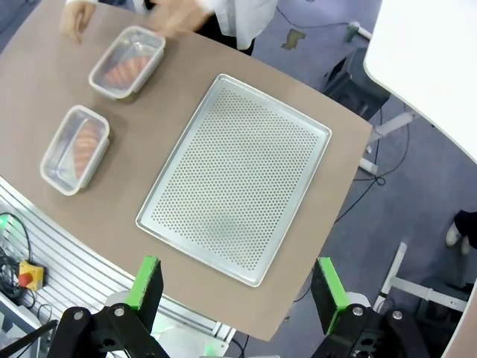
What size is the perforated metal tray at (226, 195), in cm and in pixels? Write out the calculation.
Physical span: about 40.7 cm
Edge pixels: (194, 257), (277, 101)
Span in pixels = sqrt((277 - 194)^2 + (257 - 101)^2) = 177 px
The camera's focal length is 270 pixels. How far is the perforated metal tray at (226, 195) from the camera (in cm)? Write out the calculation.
Distance = focal length * physical span / span in pixels = 270 * 40.7 / 177 = 62.1 cm
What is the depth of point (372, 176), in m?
1.54
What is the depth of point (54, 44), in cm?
59.9
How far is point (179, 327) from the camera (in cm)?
66.7
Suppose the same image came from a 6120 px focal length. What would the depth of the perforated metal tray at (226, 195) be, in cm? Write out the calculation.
Distance = focal length * physical span / span in pixels = 6120 * 40.7 / 177 = 1407.3 cm
